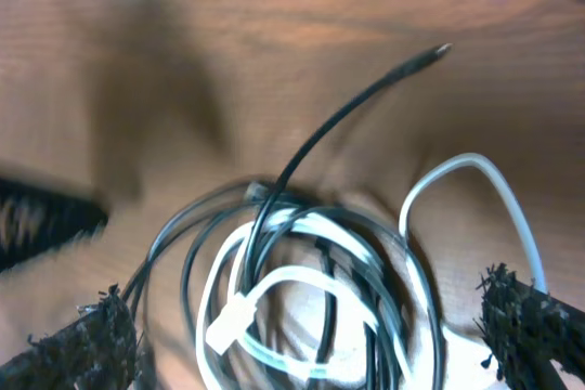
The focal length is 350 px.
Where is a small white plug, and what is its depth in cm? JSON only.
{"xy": [228, 328], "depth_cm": 19.6}
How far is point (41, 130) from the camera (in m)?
0.327
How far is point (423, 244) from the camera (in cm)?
17.1
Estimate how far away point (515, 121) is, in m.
0.157
